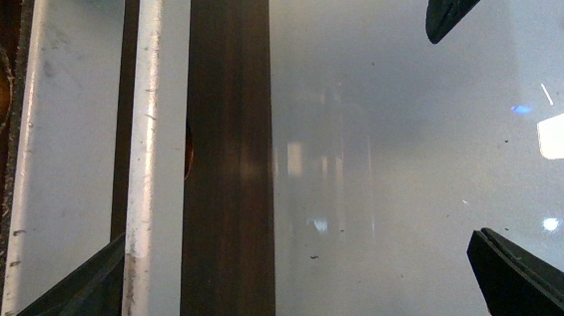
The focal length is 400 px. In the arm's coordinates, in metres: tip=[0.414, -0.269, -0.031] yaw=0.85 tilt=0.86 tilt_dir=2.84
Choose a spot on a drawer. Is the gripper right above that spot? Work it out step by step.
Drawer: at (74, 172)
Where the gripper would land: (390, 254)
Gap right in the image ≈ -0.053 m
Gap up in the image ≈ 0.015 m
Image right, in the arm's axes = (cos(yaw), sin(yaw)) = (cos(0.85), sin(0.85)) = (0.660, 0.751)
Image up, in the arm's axes = (-sin(yaw), cos(yaw)) = (-0.751, 0.660)
Move = gap right × image right + gap up × image up = -0.053 × (0.660, 0.751) + 0.015 × (-0.751, 0.660) = (-0.046, -0.030) m
Goal = tip + move = (0.414, -0.269) + (-0.046, -0.030) = (0.368, -0.299) m
Distance to move = √((-0.046)² + (-0.030)²) = 0.055 m
Lined up (within 0.02 m)? 0.055 ≥ 0.02, so no
